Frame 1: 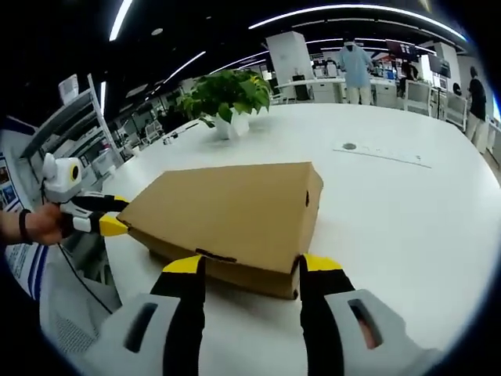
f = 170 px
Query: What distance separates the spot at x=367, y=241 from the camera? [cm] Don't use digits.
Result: eighteen centimetres
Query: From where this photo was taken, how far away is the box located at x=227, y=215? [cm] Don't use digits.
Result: fifteen centimetres
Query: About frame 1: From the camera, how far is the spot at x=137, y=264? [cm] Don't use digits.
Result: twenty-five centimetres
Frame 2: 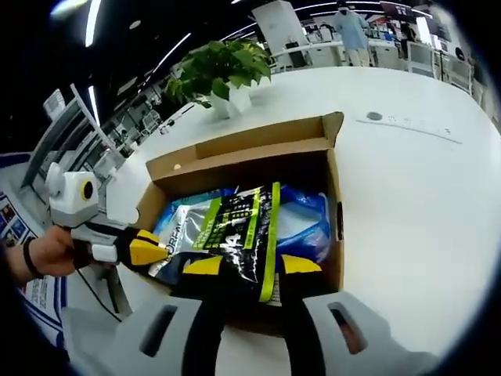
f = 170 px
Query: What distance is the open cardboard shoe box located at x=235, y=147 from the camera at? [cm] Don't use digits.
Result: thirty-five centimetres
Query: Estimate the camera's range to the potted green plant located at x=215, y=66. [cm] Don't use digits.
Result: thirty-nine centimetres
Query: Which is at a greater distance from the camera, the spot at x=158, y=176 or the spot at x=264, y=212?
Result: the spot at x=158, y=176
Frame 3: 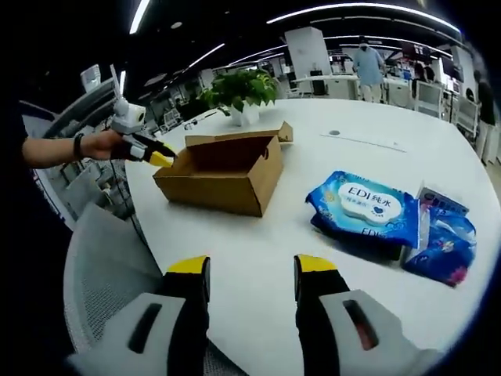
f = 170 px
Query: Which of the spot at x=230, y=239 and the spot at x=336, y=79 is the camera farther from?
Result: the spot at x=336, y=79
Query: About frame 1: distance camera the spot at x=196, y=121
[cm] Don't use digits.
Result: one hundred forty-three centimetres
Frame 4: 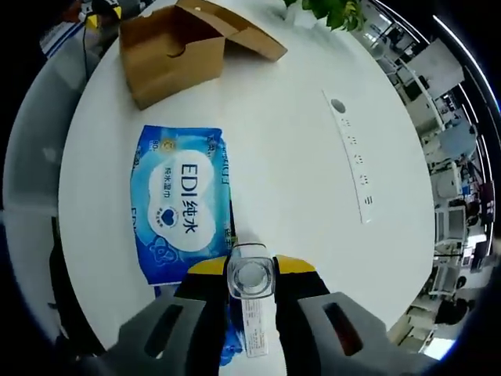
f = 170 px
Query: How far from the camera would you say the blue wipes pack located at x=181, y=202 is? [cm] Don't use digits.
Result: sixteen centimetres
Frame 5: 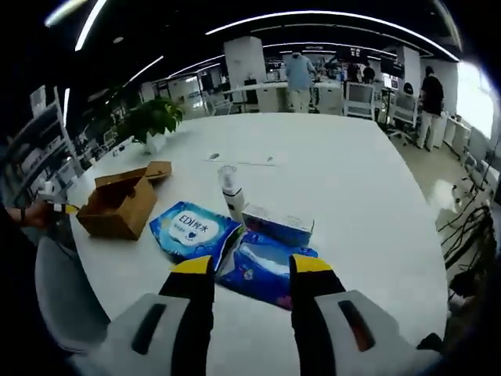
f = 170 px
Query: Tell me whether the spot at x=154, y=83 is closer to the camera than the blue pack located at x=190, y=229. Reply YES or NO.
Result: NO
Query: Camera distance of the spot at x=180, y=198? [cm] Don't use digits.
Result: forty-three centimetres
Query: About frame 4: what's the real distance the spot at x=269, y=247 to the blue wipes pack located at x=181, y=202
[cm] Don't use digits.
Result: thirteen centimetres
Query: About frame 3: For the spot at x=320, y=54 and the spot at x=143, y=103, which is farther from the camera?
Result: the spot at x=143, y=103
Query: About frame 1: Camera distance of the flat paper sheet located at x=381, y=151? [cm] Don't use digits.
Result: thirty-two centimetres
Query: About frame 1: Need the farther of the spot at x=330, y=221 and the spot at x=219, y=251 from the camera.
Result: the spot at x=330, y=221
